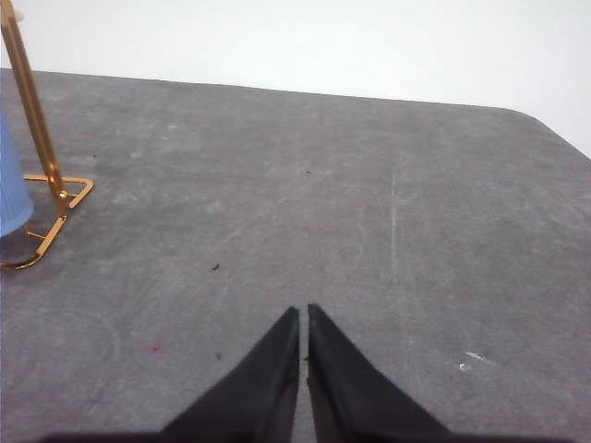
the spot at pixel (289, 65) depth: 66.8cm.
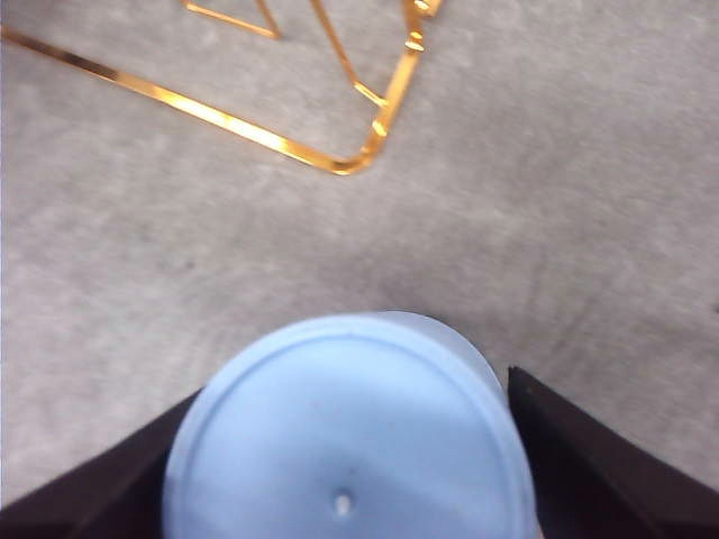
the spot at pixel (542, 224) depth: 18.7cm.
